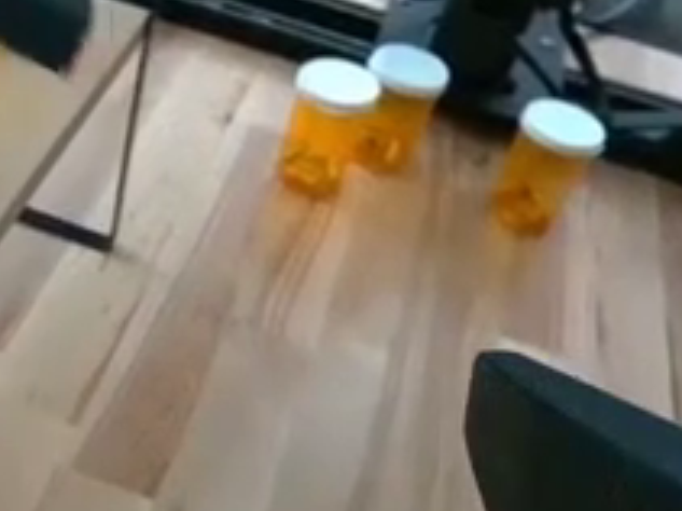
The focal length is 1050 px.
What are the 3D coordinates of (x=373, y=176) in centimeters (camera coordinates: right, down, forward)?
(1.6, -4.7, 63.1)

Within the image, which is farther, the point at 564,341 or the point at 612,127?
the point at 612,127

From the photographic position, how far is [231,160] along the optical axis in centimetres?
60.5

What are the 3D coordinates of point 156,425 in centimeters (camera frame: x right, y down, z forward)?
(-8.1, 7.4, 45.4)

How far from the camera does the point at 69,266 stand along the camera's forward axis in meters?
0.506

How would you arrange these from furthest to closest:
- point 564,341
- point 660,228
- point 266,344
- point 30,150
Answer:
point 660,228 → point 564,341 → point 266,344 → point 30,150

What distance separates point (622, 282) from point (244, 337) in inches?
8.99

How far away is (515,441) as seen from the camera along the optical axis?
4.04 inches

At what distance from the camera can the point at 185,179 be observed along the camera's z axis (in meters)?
0.581

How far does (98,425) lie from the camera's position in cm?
44.5

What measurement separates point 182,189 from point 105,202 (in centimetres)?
4.8

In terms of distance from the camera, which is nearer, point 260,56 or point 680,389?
point 680,389

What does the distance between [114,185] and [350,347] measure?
0.153 meters

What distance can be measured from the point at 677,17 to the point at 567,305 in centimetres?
219.2

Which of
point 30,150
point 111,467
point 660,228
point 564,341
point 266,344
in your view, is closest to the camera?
point 30,150

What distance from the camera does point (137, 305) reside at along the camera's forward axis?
1.640 feet

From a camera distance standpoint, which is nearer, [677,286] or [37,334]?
[37,334]

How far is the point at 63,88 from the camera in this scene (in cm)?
37.3

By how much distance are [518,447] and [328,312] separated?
1.428 feet

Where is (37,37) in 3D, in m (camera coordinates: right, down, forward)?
(-0.074, -0.054, 0.247)

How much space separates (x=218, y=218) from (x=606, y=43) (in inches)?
15.37

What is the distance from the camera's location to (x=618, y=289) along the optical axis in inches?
24.25

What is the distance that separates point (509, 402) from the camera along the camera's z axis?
10.4 centimetres
